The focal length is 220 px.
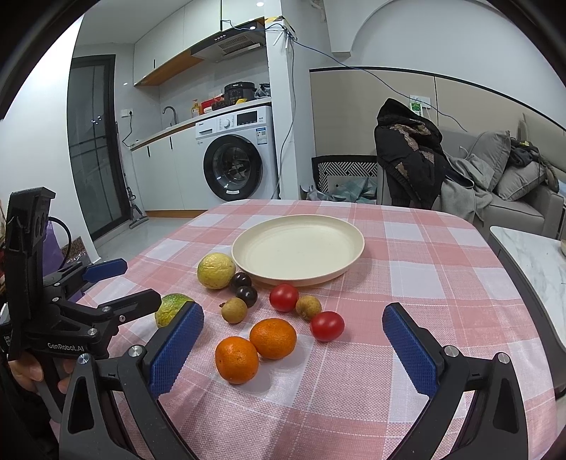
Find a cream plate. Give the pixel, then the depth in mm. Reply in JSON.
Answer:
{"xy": [299, 248], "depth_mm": 341}

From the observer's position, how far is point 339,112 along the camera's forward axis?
4.811 ft

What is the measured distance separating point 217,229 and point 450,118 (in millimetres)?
1791

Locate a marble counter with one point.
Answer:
[531,255]

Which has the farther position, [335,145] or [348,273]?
[335,145]

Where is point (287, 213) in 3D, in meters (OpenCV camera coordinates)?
(-0.013, -0.073, 0.495)

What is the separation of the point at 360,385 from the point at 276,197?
136.2 centimetres

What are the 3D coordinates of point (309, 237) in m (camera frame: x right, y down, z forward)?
(0.028, -0.013, 0.368)

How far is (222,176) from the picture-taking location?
1468 mm

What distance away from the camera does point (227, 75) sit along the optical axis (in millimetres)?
1551

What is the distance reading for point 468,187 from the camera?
0.801 m

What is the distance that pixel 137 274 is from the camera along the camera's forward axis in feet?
1.022

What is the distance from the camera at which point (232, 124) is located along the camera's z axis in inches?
47.67

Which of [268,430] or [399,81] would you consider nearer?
[268,430]

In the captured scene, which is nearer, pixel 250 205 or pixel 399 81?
pixel 250 205

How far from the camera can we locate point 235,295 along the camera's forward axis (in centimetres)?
25.9

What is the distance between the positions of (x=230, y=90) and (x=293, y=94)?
25.92 inches

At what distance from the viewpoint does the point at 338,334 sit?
0.586 ft

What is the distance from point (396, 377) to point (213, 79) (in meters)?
2.465
